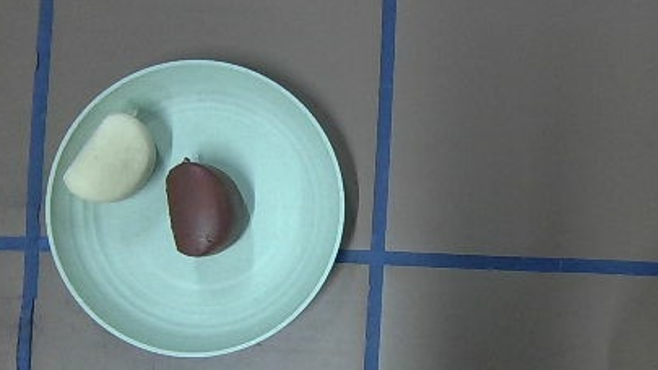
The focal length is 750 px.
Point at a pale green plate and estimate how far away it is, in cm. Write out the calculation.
Pixel: (215, 114)
Endpoints: (47, 208), (343, 208)
Size in the image = 343 - 47 = 296 px
Actual size ≈ 20.0 cm
Distance = focal length · actual size / size in the image = 750 · 20.0 / 296 = 50.7 cm
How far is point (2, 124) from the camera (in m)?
0.53
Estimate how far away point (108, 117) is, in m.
0.50
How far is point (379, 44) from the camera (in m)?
0.54
